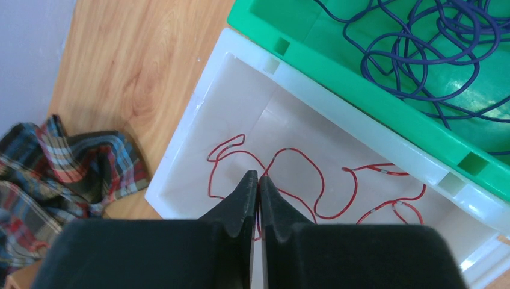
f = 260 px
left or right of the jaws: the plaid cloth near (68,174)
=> left
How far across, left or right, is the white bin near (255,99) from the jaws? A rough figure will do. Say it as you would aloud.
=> left: three millimetres
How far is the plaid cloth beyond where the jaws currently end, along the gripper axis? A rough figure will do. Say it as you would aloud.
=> sixty-four millimetres
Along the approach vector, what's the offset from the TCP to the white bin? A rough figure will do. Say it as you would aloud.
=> sixty-four millimetres
